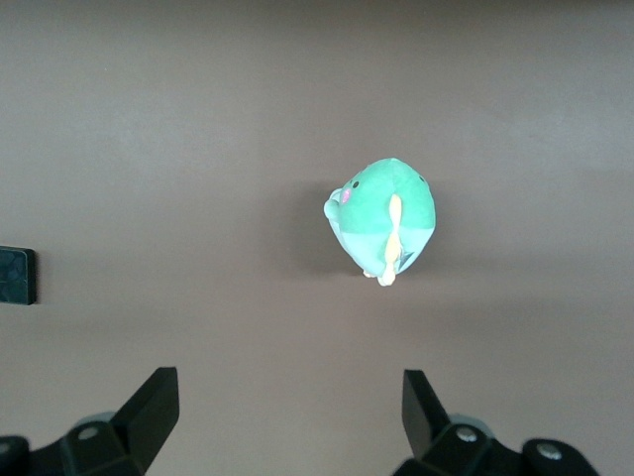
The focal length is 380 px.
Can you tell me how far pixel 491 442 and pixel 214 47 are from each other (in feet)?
1.85

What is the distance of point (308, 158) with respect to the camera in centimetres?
54.4

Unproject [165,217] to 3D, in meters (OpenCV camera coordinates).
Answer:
(-0.224, -0.032, 0.558)

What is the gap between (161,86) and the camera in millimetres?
533

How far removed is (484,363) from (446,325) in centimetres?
8.6

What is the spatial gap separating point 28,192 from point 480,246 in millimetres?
667

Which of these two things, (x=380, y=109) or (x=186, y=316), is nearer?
(x=380, y=109)

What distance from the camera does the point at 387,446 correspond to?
0.60 m

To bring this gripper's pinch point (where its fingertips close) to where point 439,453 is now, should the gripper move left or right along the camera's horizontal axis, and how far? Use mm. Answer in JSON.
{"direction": "right", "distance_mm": 42}

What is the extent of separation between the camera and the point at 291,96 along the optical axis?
53.2 centimetres

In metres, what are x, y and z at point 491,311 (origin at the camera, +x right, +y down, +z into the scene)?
(0.257, 0.108, 0.570)

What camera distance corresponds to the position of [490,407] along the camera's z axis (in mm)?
590

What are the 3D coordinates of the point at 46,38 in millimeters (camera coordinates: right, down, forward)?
(-379, -279, 527)

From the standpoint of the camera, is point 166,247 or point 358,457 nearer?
point 166,247

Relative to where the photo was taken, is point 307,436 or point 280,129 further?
point 307,436

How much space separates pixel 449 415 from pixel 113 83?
0.70 m

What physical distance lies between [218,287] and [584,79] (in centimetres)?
59.5

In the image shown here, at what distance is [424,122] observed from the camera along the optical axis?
1.753ft

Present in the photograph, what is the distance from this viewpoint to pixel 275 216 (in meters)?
0.56

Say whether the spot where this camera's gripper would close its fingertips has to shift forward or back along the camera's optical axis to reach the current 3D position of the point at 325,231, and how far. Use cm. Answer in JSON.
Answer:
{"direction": "forward", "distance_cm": 39.4}

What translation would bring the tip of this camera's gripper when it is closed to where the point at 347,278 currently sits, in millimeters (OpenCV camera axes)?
(52, -3, 403)

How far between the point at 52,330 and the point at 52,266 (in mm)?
102

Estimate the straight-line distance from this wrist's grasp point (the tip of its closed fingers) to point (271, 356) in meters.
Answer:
0.44

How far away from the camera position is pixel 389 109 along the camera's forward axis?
53.3 cm

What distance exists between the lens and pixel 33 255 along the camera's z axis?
567 millimetres
